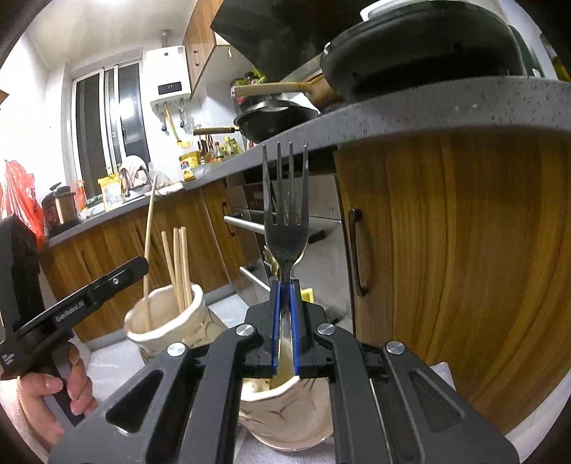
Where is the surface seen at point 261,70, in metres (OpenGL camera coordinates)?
(-0.124, 0.925, -0.992)

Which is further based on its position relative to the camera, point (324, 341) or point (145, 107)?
point (145, 107)

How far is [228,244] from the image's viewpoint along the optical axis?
4.253ft

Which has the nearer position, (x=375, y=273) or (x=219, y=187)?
(x=375, y=273)

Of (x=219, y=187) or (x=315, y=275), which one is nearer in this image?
(x=315, y=275)

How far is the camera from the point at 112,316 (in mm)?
985

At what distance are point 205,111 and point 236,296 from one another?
4.734ft

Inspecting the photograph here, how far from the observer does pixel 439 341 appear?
0.233m

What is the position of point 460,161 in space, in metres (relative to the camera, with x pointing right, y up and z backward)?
(0.178, 0.072, -0.157)

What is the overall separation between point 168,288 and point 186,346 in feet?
0.490

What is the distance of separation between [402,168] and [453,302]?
18.1 centimetres

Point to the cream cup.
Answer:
(160, 321)

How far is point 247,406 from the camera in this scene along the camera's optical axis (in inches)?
4.26

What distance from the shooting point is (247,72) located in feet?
3.991

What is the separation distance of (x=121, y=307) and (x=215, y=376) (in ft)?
4.669

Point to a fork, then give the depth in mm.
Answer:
(286,239), 127 mm

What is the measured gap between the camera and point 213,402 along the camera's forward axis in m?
0.044

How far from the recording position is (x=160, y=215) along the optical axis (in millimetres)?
1105

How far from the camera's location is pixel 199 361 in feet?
0.221
